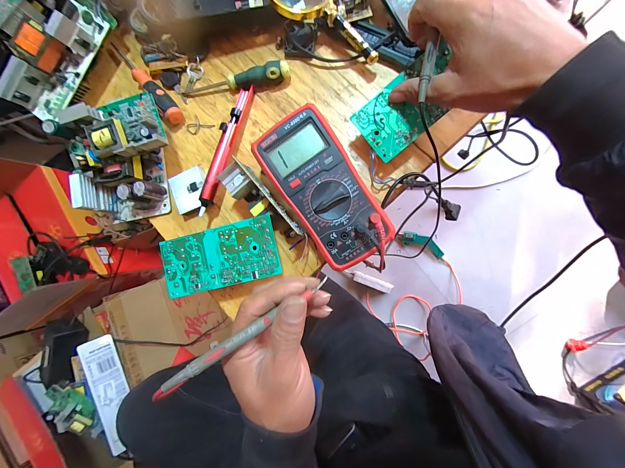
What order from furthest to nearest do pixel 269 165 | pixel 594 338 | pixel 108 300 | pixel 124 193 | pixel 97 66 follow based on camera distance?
pixel 594 338
pixel 108 300
pixel 97 66
pixel 124 193
pixel 269 165

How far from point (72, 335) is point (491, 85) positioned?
0.930 m

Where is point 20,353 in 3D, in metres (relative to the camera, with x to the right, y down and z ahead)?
(-0.927, 0.381, 0.840)

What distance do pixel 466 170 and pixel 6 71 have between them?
100.8cm

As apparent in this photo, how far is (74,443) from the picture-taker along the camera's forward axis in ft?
2.355

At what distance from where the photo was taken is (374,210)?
0.297m

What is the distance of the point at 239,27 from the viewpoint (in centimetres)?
36.0

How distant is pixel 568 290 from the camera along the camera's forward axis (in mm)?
752

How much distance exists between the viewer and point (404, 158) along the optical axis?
0.329 metres

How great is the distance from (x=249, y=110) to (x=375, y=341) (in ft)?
1.481

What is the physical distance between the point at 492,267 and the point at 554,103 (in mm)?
732

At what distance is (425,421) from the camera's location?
0.334 m

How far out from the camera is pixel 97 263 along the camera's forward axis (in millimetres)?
733

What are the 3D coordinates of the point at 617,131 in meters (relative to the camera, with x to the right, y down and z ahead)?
(0.216, -0.073, 0.187)

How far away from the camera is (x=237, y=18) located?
0.355 m

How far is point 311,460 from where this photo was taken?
0.243 metres

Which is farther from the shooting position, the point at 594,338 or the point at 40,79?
the point at 594,338

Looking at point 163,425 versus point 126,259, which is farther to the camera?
point 126,259

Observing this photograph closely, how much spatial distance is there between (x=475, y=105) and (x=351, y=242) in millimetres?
172

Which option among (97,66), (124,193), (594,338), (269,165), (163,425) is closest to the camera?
(269,165)

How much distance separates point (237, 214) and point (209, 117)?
0.145m

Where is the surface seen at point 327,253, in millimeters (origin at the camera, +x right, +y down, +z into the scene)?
(17, 22, 304)

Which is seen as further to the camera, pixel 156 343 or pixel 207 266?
pixel 156 343
